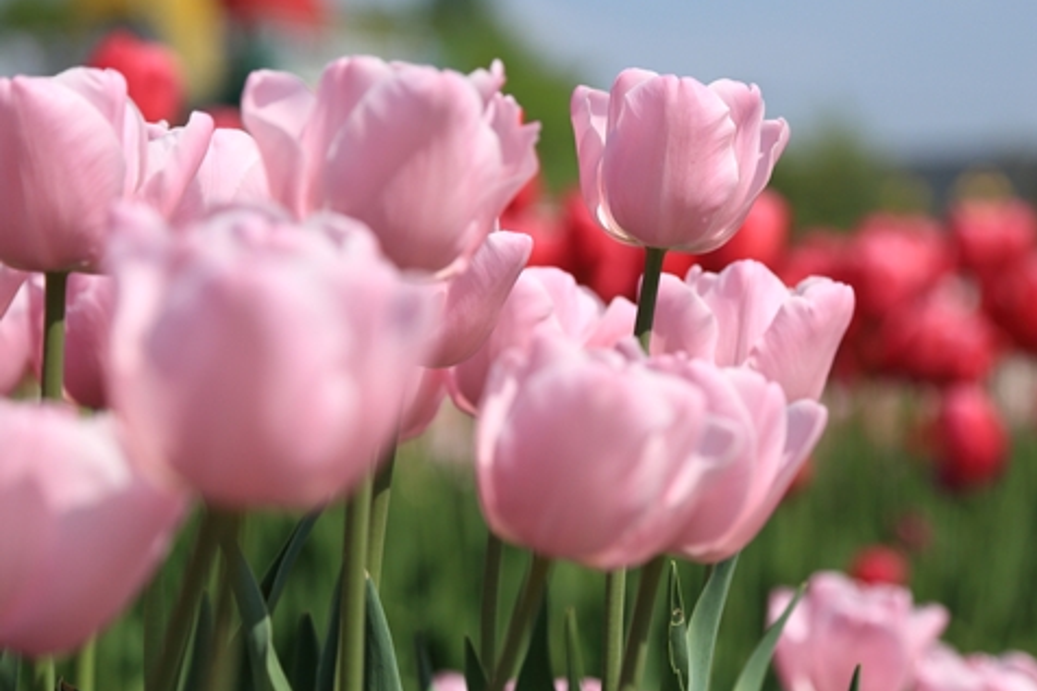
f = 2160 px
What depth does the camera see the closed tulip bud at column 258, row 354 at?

397mm

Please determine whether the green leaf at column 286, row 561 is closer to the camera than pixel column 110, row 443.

no

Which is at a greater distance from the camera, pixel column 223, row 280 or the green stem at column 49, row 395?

the green stem at column 49, row 395

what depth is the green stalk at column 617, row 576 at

573mm

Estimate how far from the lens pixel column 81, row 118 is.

501mm

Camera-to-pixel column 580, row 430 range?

465mm

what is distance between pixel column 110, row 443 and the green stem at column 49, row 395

119mm

